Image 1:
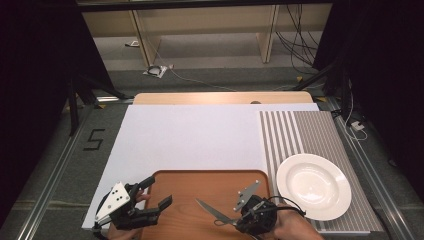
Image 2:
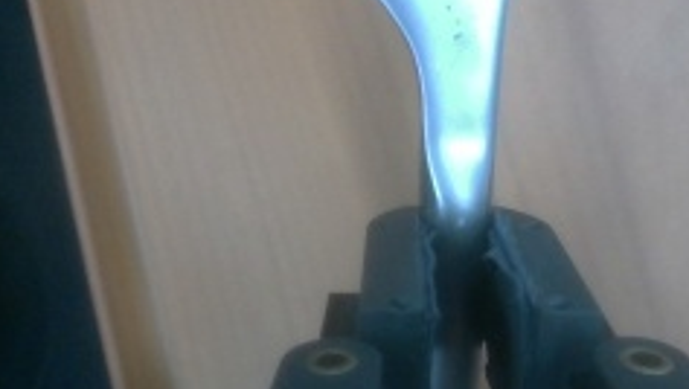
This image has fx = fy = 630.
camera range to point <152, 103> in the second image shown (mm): 173
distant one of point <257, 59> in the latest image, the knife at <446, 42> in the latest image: point <257, 59> in the latest image
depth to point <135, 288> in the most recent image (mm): 167
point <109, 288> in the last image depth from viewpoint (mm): 169
